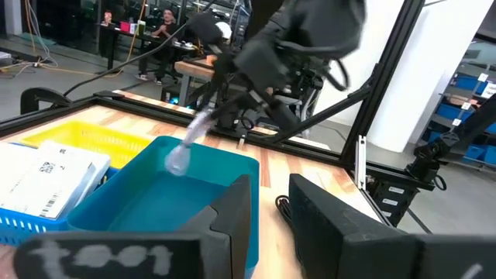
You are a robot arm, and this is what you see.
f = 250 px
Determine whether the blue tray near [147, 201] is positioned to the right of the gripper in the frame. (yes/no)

no

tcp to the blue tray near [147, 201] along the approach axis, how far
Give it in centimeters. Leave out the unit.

22.9

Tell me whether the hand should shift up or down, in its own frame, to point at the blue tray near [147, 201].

down

